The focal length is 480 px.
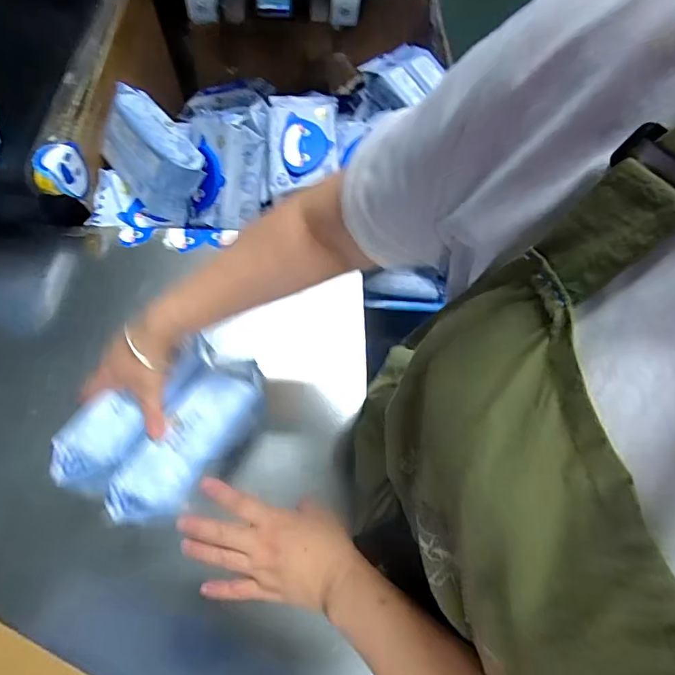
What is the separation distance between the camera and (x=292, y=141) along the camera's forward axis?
0.724 meters

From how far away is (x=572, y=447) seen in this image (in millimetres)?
193

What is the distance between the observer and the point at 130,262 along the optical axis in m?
0.680

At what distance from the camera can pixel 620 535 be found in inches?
7.14

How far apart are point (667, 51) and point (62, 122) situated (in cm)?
73.9

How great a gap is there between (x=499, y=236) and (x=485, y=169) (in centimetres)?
3.1

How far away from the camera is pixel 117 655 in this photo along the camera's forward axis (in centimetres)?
62.4

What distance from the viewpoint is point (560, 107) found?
18.4 centimetres

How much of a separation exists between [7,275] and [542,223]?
2.807 ft

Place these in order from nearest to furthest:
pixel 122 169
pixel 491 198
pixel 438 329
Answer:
pixel 491 198
pixel 438 329
pixel 122 169

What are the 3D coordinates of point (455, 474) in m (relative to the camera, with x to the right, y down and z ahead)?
(0.053, 0.061, 0.233)

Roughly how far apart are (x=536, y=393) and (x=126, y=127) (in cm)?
71.5

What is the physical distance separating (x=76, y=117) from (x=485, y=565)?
2.515 ft

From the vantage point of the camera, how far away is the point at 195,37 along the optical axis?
1341 millimetres

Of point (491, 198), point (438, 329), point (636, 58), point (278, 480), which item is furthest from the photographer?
point (278, 480)

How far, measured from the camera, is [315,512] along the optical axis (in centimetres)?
44.9

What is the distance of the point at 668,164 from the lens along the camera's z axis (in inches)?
6.34

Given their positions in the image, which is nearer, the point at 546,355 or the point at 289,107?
the point at 546,355

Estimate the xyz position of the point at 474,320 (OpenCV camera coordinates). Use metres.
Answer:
(0.061, -0.009, 0.225)

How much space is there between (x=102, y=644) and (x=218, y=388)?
0.402 metres

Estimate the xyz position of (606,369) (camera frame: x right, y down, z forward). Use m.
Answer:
(0.095, 0.010, 0.184)

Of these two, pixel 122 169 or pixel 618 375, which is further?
pixel 122 169
